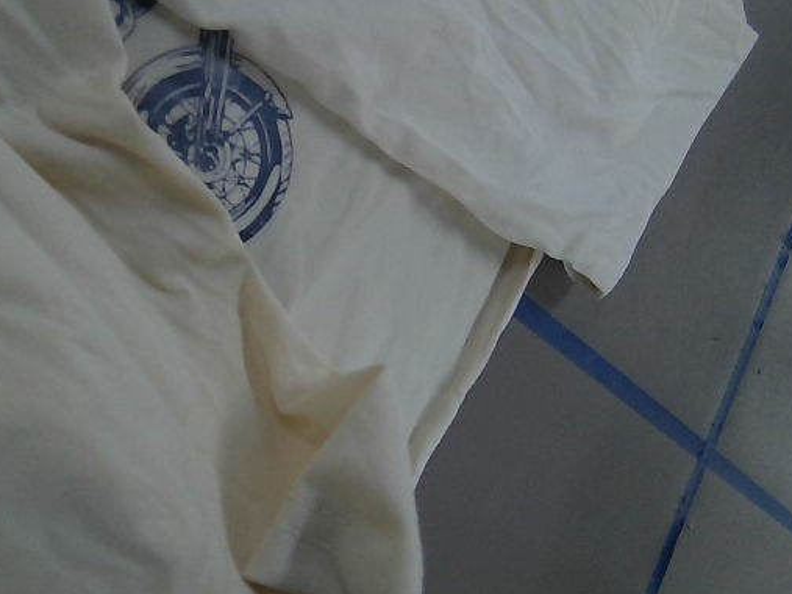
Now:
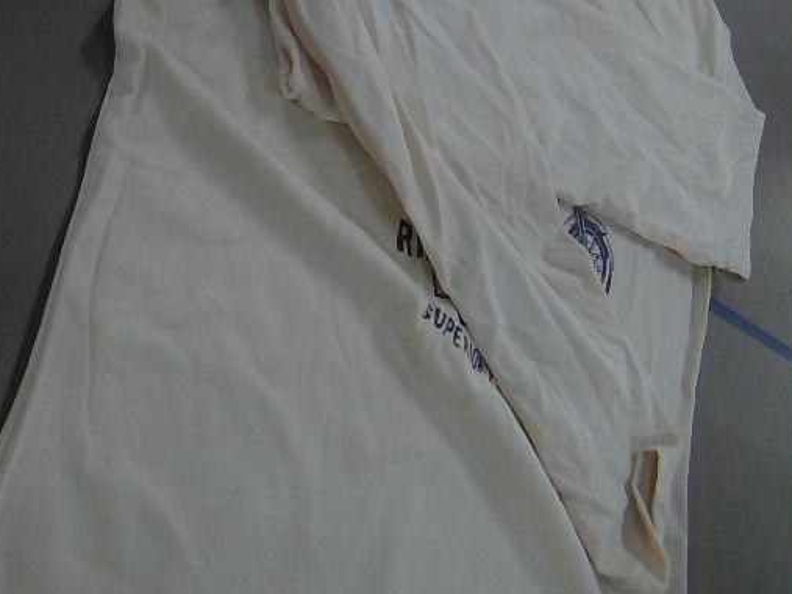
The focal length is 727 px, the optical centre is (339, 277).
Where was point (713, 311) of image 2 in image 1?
[538, 332]
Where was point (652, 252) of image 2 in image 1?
[406, 188]
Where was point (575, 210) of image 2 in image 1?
[207, 40]
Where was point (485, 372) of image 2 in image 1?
out of view
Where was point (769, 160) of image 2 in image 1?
[746, 119]
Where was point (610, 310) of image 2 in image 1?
[224, 265]
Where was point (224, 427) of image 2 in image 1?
out of view
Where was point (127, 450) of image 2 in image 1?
out of view
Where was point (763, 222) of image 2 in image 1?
[697, 213]
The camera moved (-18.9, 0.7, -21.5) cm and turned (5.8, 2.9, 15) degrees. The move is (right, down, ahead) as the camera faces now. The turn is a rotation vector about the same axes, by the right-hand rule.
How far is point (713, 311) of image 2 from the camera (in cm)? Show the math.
Match in image 1: (538, 332)
Lens distortion: small
Without the rotation = (538, 332) rotated by (-5.8, -2.9, -15) degrees = (518, 356)
Disparity in x = 518 − 713 = -195 px
Pixels from centre = 518 − 339 = 179 px
Depth = (focal length × move right − pixels from centre × move ahead) / disparity = (727 × (-18.9) − 179 × (-21.5)) / (-195) = (-13740.3 − (-3848.5)) / (-195) = -9891.8 / (-195) = 50.7 cm
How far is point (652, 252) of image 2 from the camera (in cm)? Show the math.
Match in image 1: (406, 188)
Lens distortion: small
Without the rotation = (406, 188) rotated by (-5.8, -2.9, -15) degrees = (354, 252)
Disparity in x = 354 − 652 = -298 px
Pixels from centre = 354 − 339 = 15 px
Depth = (focal length × move right − pixels from centre × move ahead) / disparity = (727 × (-18.9) − 15 × (-21.5)) / (-298) = (-13740.3 − (-322.5)) / (-298) = -13417.8 / (-298) = 45.0 cm
